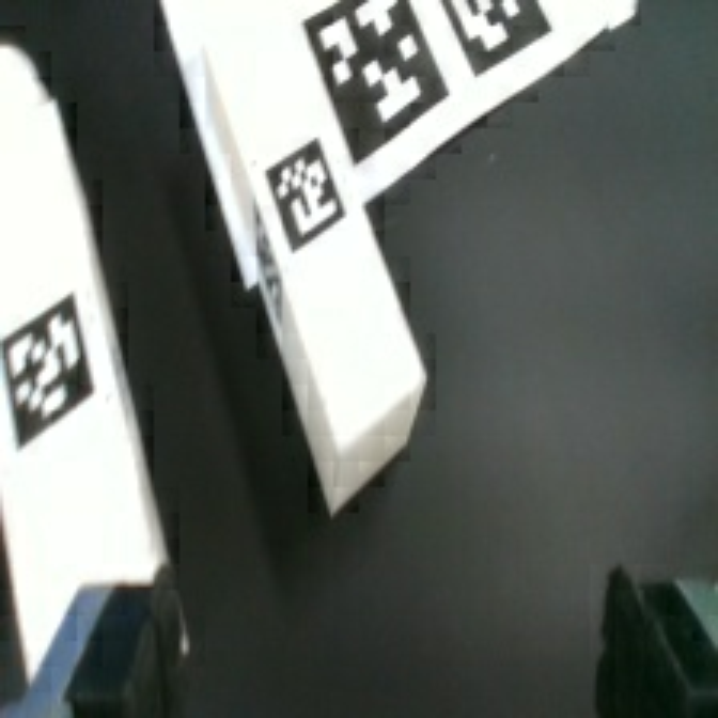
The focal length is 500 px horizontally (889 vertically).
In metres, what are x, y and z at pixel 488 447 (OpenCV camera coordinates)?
(0.045, 0.019, 0.182)

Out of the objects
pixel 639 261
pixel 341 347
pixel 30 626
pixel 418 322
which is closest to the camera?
pixel 30 626

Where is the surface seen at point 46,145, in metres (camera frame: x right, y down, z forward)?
(-0.098, -0.036, 0.157)

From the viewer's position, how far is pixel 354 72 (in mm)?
220

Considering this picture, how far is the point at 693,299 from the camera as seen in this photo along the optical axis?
21.0cm

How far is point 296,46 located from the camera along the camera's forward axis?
18.0 centimetres

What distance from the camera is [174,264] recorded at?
18.5cm

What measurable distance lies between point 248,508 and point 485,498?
0.081m

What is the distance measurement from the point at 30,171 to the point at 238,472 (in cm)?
8.1

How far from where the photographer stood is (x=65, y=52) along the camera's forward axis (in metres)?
0.205

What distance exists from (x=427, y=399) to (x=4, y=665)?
139 millimetres

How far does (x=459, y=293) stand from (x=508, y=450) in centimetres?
3.9

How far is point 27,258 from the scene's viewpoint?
0.147 metres

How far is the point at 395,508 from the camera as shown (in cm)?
17.1

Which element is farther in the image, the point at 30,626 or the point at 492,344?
the point at 492,344

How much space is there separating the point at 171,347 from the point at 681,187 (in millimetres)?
217

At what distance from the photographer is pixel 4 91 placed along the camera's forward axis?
6.70 inches

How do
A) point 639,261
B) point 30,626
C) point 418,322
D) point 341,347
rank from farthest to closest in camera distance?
point 639,261 → point 418,322 → point 341,347 → point 30,626

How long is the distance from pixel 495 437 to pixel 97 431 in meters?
0.128

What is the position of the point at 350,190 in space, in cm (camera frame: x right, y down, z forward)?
(-0.4, -3.0, 16.6)

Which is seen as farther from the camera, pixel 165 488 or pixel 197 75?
pixel 197 75

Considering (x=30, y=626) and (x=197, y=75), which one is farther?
(x=197, y=75)

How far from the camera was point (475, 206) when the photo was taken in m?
0.209
